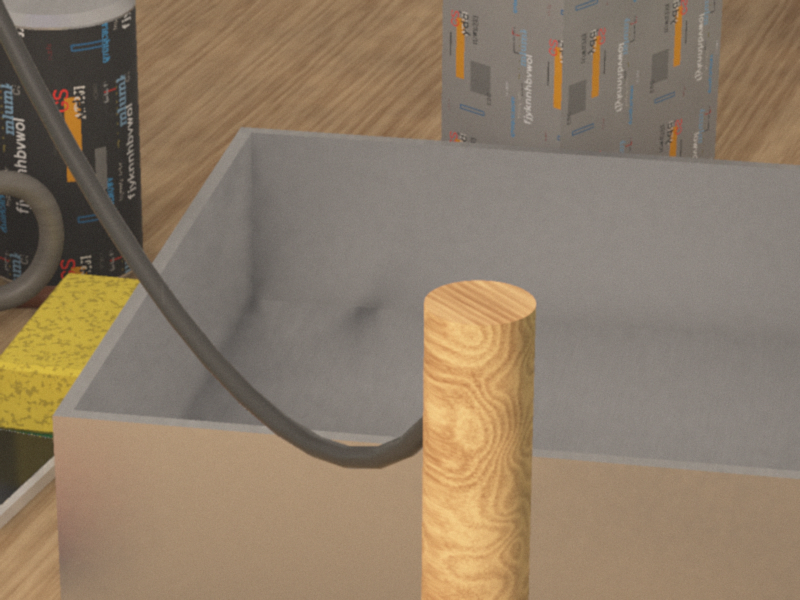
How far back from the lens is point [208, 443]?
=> 0.98m
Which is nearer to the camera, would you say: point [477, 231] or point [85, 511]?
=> point [85, 511]
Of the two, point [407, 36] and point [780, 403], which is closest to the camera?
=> point [780, 403]
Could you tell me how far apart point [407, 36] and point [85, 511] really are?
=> 0.62m
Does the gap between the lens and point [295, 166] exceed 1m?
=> yep
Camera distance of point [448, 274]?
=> 1.23m
